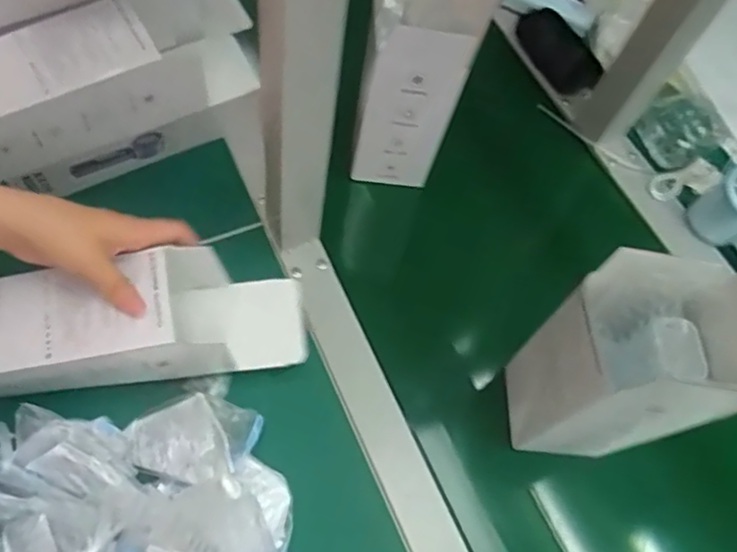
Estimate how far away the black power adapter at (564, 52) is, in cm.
67.6
